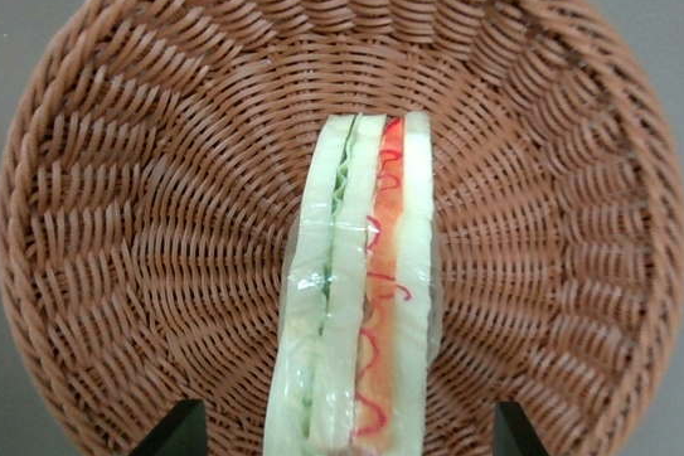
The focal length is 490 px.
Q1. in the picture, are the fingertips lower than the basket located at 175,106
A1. Yes.

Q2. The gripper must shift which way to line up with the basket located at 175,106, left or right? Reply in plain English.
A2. The basket located at 175,106 is positioned to the gripper's left.

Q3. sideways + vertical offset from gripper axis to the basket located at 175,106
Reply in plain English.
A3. The alignment correction needed for the basket located at 175,106 in the end effector's frame is 8.9 cm to the left and 10.9 cm up.

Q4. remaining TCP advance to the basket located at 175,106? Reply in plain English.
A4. Ignoring sideways offset, the basket located at 175,106 is ahead of the fingertips along the gripper's pointing direction by 8.8 cm.

